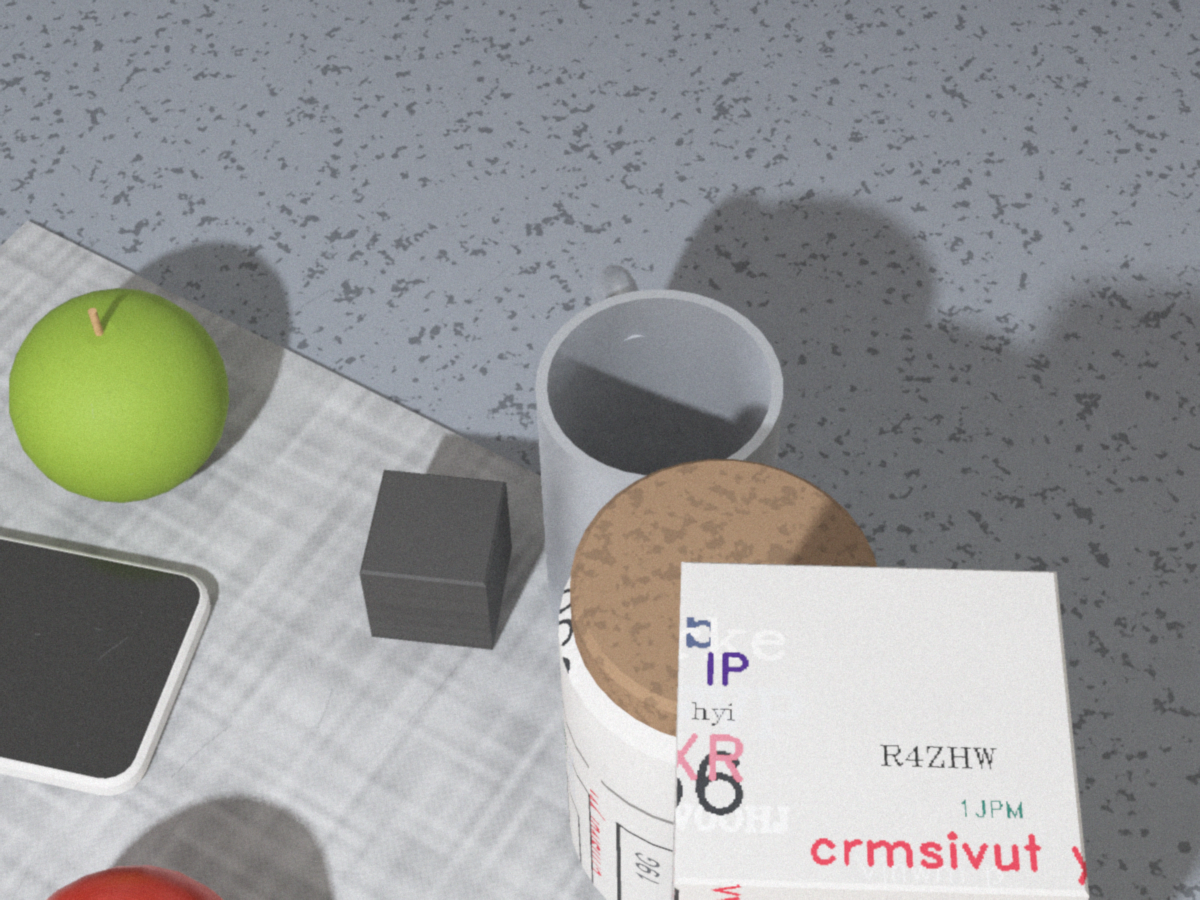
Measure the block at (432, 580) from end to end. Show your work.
Actual size ≈ 5.0 cm
Endpoints: (426, 642), (444, 476)
Size in the image = √((444 − 426)² + (642 − 476)²) = 167 px
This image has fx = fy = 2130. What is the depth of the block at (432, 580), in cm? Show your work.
Distance = focal length × actual size / size in the image = 2130 × 5.0 / 167 = 63.8 cm
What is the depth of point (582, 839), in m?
0.57
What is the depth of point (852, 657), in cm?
40.2
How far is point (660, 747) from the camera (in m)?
0.50
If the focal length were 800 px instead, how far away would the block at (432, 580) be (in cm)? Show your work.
Distance = focal length × actual size / size in the image = 800 × 5.0 / 167 = 24.0 cm
